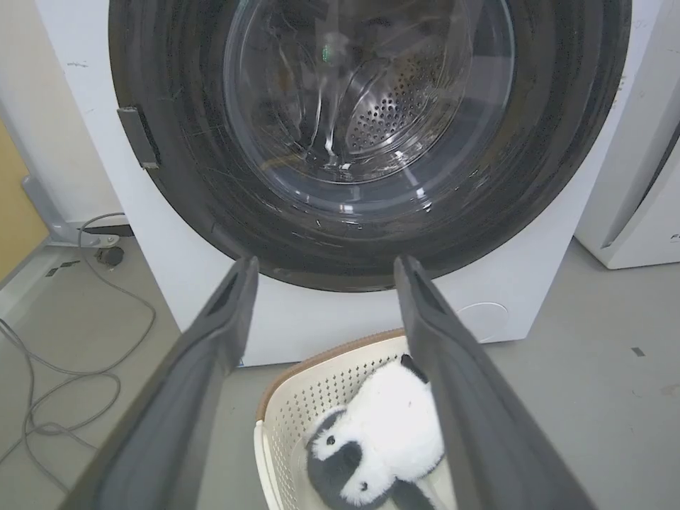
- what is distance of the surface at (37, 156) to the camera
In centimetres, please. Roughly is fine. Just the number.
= 89
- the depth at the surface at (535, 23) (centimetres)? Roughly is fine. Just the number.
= 31
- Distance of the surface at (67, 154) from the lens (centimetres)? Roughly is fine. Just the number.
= 90
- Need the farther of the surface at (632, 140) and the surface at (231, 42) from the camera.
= surface at (632, 140)
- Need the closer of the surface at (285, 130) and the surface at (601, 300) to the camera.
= surface at (285, 130)
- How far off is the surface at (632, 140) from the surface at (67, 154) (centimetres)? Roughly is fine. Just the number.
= 136
